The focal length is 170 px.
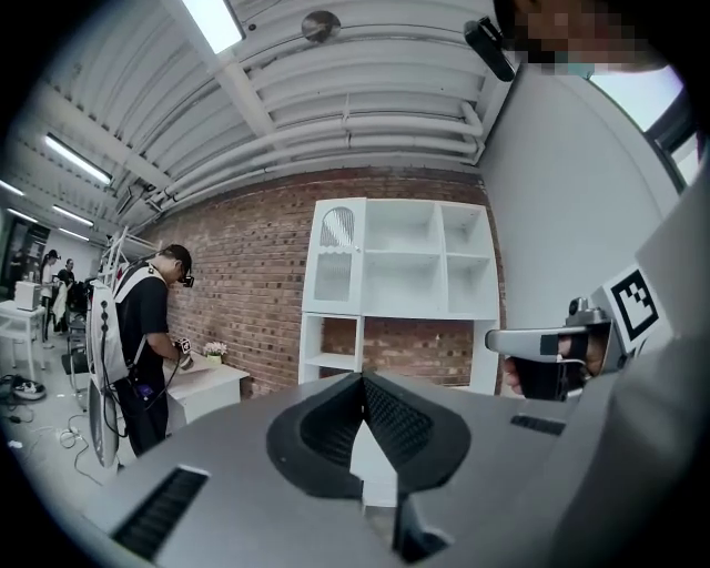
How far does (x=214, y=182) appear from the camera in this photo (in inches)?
50.17

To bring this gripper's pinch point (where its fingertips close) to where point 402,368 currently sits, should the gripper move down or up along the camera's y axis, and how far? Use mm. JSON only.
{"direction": "down", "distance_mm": 471}

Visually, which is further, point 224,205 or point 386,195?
point 224,205

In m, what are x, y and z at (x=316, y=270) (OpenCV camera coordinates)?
(-0.201, -0.075, 0.813)

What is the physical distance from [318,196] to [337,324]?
3.356 feet

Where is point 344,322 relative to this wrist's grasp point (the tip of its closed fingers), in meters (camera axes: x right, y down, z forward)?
(-0.089, 0.185, 0.945)

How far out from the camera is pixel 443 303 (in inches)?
28.27

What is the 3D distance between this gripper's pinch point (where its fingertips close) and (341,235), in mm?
788

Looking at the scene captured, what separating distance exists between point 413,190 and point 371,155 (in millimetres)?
434

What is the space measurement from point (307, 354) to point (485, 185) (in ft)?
6.064

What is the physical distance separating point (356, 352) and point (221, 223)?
181.0cm

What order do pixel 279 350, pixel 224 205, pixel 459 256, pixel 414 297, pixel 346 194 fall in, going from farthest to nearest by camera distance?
1. pixel 224 205
2. pixel 346 194
3. pixel 279 350
4. pixel 414 297
5. pixel 459 256

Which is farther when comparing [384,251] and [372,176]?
[372,176]

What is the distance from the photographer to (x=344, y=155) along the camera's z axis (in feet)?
3.776

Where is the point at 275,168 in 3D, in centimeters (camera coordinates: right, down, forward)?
(-72.8, -105.0, 122.7)

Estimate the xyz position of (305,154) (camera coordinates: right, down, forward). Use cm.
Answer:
(-43.9, -111.5, 117.8)

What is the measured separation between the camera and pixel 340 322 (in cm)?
105.8

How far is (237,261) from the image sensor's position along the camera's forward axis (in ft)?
4.146

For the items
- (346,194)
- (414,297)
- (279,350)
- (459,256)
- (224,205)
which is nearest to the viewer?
(459,256)

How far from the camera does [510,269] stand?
35.57 inches

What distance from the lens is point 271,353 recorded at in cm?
108.6

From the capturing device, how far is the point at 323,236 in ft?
2.767

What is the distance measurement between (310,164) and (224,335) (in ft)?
5.421

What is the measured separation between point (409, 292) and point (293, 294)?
0.785 meters

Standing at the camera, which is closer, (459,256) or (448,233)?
(459,256)

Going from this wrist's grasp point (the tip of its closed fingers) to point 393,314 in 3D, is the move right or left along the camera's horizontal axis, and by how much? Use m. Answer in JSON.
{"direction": "right", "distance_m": 0.155}

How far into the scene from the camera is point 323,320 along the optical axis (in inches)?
41.48
